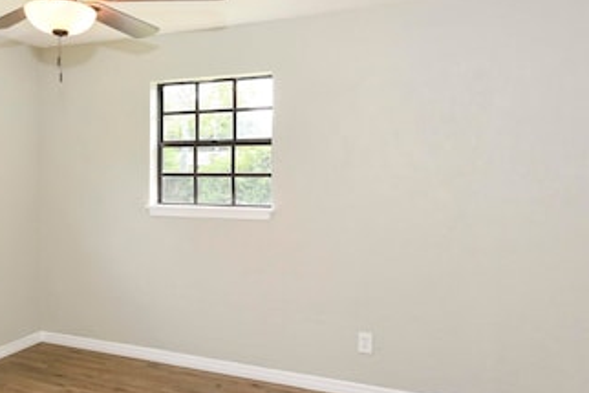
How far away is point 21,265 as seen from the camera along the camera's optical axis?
4052mm

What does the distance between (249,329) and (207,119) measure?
4.93 feet

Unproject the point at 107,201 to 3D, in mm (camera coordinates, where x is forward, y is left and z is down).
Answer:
(4084, 1439, 43)

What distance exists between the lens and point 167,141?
13.3 ft

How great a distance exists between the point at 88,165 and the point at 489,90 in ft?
9.09

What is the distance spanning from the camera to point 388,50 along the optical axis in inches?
139

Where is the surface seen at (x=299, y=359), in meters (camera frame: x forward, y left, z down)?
(3.80, 0.00, 1.07)

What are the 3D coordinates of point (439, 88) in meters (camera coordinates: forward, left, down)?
(3.48, -0.81, -0.64)

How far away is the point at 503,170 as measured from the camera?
11.2 feet

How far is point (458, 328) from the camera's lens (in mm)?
3532

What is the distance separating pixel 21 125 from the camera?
3.97 metres

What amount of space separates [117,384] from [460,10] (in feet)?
10.2

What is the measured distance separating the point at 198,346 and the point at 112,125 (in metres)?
1.75

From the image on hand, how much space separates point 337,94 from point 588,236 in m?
1.54

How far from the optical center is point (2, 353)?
3.89 metres

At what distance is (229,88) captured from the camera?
3.92 meters

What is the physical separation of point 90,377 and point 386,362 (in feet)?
6.34

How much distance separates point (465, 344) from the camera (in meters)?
3.53
